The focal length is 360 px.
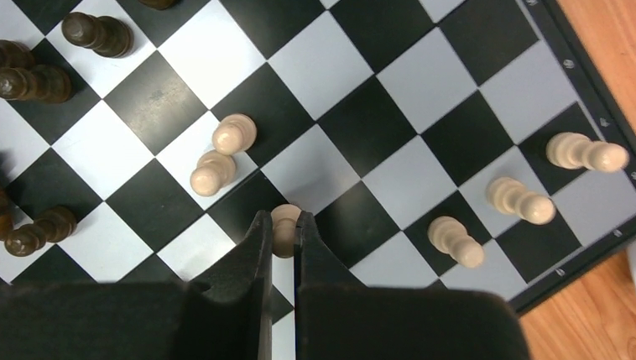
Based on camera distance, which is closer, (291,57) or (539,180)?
(291,57)

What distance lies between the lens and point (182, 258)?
165mm

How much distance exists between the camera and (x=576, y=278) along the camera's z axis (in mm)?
183

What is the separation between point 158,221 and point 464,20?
0.157m

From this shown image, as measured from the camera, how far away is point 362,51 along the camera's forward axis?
149 millimetres

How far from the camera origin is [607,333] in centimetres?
21.1

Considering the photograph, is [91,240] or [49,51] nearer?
[49,51]

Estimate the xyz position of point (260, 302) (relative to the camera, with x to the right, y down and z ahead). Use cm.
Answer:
(-1.0, 2.2, 6.5)

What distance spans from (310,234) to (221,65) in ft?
0.265

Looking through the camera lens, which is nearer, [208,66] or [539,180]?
[208,66]

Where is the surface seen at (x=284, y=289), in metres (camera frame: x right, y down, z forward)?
(-0.007, 0.022, 0.072)

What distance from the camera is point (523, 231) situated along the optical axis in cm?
17.4

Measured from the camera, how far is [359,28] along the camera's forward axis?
0.146 metres

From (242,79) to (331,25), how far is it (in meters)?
0.042

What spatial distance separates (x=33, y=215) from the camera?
15.6cm

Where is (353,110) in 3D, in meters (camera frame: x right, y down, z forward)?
(0.015, -0.030, 0.154)

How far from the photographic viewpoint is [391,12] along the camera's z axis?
0.146 m

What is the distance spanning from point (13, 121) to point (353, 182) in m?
0.148

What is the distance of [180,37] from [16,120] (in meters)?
0.079

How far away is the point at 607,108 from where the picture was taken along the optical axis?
6.35 inches

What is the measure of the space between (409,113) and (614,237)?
0.119m
